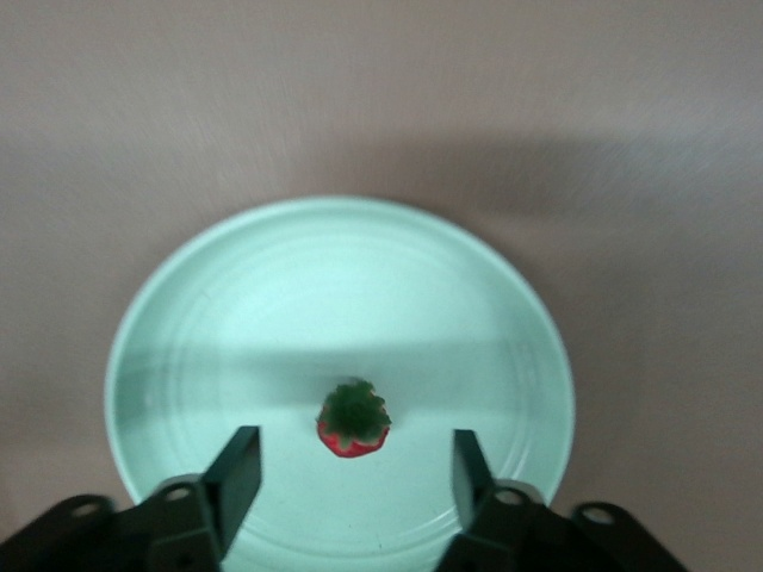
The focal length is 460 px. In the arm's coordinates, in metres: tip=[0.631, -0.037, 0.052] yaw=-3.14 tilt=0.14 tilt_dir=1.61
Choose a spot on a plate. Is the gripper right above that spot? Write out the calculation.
Plate: at (216, 310)
Spot straight below the gripper: (360, 422)
Gap right in the image ≈ -0.063 m
Gap up in the image ≈ 0.045 m
Image right, in the arm's axes = (cos(yaw), sin(yaw)) = (cos(-3.14), sin(-3.14)) = (-1.000, -0.002)
Image up, in the arm's axes = (-sin(yaw), cos(yaw)) = (0.002, -1.000)
Move = gap right × image right + gap up × image up = -0.063 × (-1.000, -0.002) + 0.045 × (0.002, -1.000) = (0.063, -0.045) m
Target = tip + move = (0.631, -0.037) + (0.063, -0.045) = (0.694, -0.082) m
Length of the move = √(0.063² + (-0.045)²) = 0.077 m
Lined up (within 0.02 m)? 0.077 ≥ 0.02, so no
